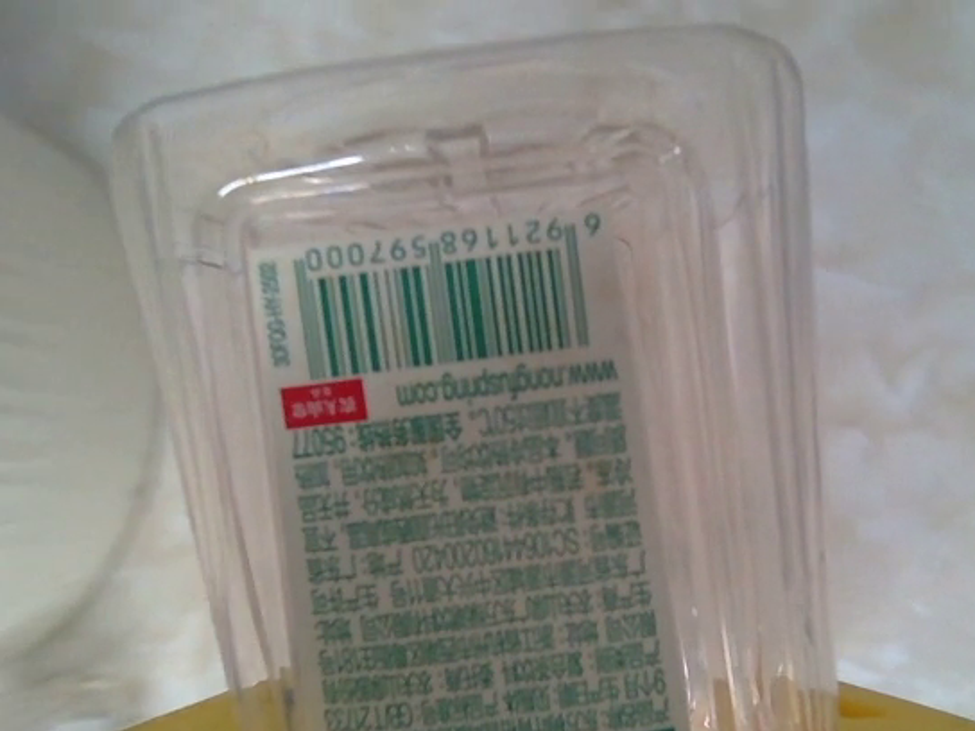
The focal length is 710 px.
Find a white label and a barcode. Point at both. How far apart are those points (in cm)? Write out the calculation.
White label: pixel (490, 670), depth ≈ 6.4 cm
Barcode: pixel (434, 312), depth ≈ 6.3 cm
Offset across the image ≈ 3.3 cm
Depth offset = 6.4 − 6.3 = 0.1 cm
Distance = √(offset across the image² + depth offset²) = √(3.3² + 0.1²) = 3.3 cm
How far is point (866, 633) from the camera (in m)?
0.186
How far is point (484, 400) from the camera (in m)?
0.063
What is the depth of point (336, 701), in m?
0.064
